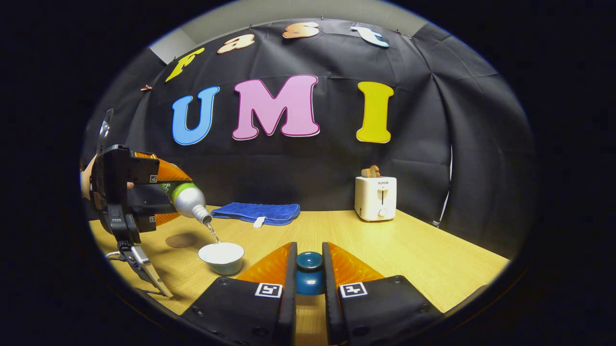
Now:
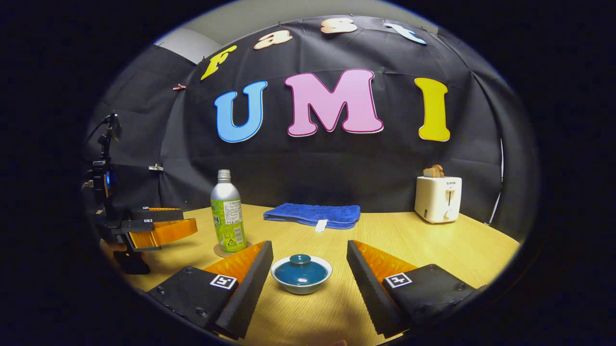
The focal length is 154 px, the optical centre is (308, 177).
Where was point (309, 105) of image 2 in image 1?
[252, 110]
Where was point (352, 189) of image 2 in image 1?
[290, 189]
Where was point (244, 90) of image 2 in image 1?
[199, 95]
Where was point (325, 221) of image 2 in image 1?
[263, 218]
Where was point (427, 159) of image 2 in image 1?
[366, 160]
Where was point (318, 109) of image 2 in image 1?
[260, 114]
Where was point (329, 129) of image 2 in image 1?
[268, 132]
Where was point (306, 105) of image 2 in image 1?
[250, 110]
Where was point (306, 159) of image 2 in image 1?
[248, 161]
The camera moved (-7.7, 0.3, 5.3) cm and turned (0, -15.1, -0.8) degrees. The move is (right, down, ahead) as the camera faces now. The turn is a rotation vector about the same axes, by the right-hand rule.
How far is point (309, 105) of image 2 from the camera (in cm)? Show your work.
Same point in image 1: (252, 110)
Lens distortion: too large to triangulate
Depth by eye ≈ 55.7 cm
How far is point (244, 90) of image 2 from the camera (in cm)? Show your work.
Same point in image 1: (199, 95)
Lens distortion: too large to triangulate
Depth by eye ≈ 59.6 cm
